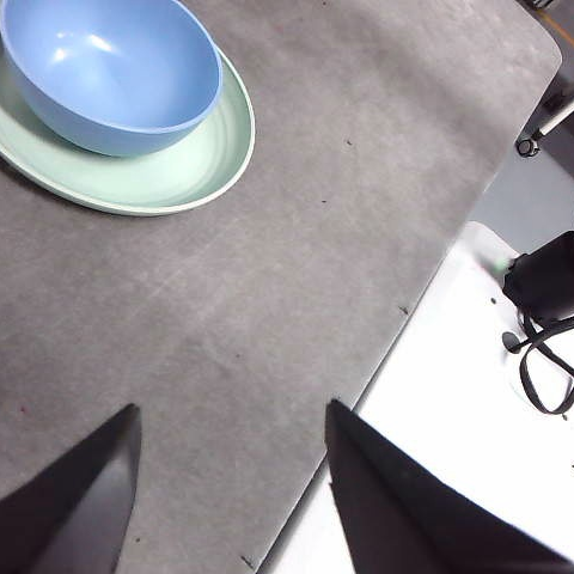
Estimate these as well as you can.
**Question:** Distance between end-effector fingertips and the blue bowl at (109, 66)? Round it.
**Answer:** Looks like 35 centimeters.

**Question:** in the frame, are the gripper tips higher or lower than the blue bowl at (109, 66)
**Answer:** In the frame, the gripper tips appear lower than the blue bowl at (109, 66).

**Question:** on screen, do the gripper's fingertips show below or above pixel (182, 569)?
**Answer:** In the photo, the gripper's fingertips are above pixel (182, 569).

